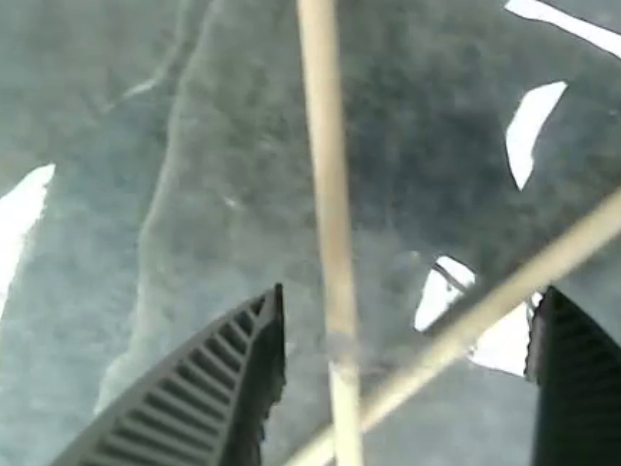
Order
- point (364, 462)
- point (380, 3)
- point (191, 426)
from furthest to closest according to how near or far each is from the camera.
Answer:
point (364, 462) > point (380, 3) > point (191, 426)

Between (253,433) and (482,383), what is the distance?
0.205 ft

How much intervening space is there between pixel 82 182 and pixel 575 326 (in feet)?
0.316

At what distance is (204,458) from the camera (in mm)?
86

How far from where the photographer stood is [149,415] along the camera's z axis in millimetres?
93

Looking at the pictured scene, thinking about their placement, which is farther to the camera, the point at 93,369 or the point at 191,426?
the point at 93,369

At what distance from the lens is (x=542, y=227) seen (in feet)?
0.417

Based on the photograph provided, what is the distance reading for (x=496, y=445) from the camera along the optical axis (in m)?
0.151

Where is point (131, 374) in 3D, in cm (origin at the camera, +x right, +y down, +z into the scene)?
(-4.0, 3.2, 15.1)

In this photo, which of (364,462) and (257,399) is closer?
(257,399)

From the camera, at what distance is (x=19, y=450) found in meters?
0.163

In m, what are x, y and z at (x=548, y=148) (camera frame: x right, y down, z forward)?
(0.045, -0.016, 0.120)

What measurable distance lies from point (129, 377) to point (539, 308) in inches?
3.60

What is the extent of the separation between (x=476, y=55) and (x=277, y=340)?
63 millimetres

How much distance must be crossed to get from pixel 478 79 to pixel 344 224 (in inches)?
1.50

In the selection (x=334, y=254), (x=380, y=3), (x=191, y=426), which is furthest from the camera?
(x=334, y=254)

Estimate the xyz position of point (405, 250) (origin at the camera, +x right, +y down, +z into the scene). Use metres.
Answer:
(0.019, 0.004, 0.132)

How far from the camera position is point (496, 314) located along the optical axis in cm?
13.6

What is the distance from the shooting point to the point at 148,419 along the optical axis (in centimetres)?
9.2

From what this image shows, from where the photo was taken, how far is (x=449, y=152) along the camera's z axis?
12.2cm

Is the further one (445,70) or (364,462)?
(364,462)

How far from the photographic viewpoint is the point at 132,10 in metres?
0.116
